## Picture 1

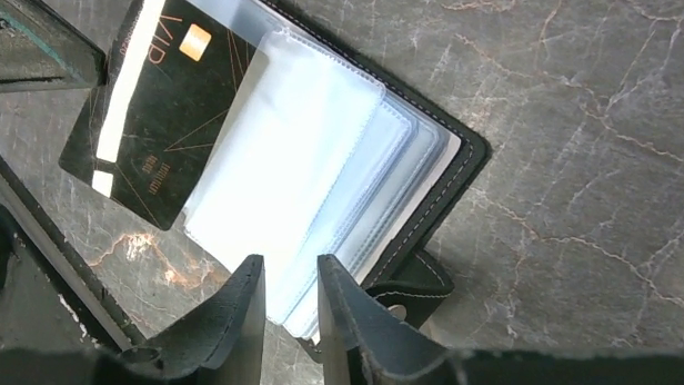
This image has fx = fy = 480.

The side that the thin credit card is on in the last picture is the left.
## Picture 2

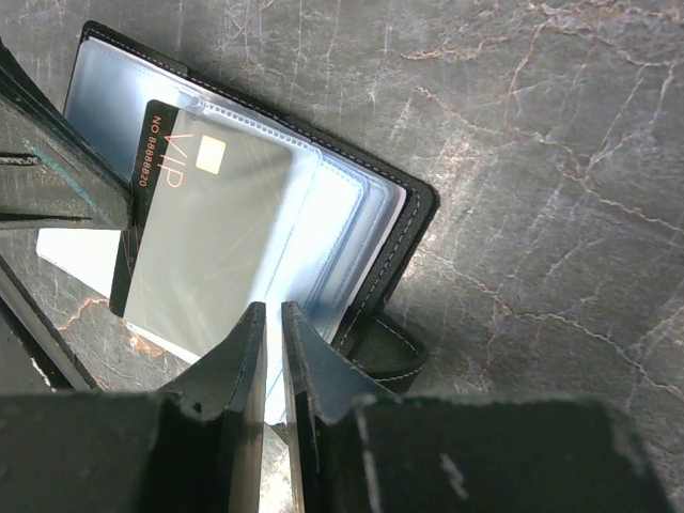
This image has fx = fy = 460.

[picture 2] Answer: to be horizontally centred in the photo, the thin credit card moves right.
